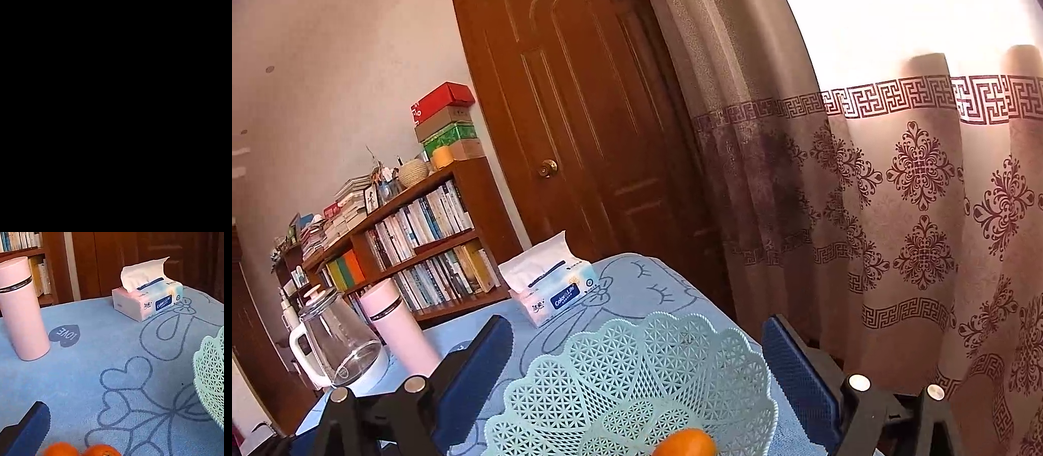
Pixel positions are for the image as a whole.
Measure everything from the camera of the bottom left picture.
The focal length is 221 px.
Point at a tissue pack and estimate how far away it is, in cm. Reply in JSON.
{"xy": [147, 298], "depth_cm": 41.5}
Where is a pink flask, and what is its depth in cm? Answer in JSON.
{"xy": [20, 309], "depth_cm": 29.6}
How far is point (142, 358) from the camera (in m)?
0.329
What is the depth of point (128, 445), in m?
0.211
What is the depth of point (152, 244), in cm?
113.7
